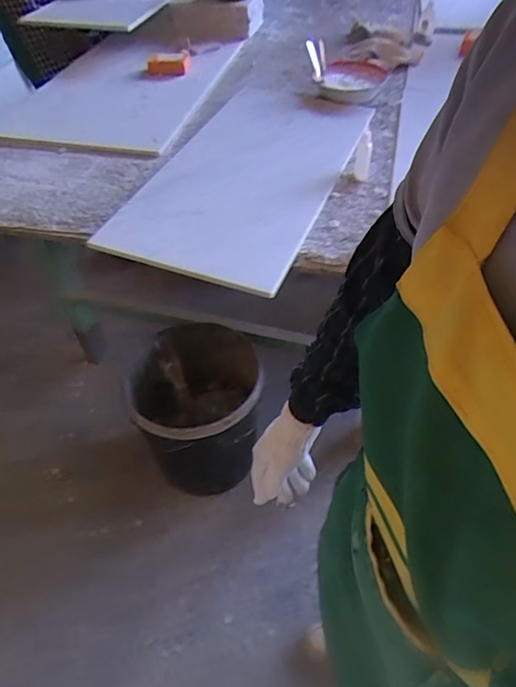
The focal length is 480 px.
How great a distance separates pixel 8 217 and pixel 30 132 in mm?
580

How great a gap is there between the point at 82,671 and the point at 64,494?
1.405 ft

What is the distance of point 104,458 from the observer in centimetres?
138.1

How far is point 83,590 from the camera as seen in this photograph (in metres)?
1.144

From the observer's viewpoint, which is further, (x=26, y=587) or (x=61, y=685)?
(x=26, y=587)

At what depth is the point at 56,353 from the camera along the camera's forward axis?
5.241 ft

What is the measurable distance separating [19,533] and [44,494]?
11.1 centimetres

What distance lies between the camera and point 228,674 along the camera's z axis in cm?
103.5

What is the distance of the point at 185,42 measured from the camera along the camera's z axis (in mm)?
1206

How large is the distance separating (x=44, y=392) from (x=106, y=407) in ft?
0.721

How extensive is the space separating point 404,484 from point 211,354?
1015 millimetres

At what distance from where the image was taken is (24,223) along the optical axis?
2.632 ft

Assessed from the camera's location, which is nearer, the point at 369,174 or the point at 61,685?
the point at 369,174

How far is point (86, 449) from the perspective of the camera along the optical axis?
139.9cm

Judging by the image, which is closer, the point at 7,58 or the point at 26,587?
the point at 26,587

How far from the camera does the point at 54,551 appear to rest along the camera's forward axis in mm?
1204

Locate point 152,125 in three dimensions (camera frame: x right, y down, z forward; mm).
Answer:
(-243, -501, 1115)

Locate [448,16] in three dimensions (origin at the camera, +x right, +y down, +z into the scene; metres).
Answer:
(0.486, -0.834, 1.236)

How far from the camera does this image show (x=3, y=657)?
1065 mm

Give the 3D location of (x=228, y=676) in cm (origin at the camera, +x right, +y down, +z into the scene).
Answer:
(-6.2, 71.0, 103.3)

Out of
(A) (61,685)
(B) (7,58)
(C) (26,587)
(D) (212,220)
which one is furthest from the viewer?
(B) (7,58)

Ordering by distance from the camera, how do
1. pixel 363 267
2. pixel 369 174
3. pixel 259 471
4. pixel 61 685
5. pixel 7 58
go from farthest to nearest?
pixel 7 58 > pixel 61 685 > pixel 369 174 > pixel 259 471 > pixel 363 267

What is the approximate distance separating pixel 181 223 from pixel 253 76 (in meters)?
0.570
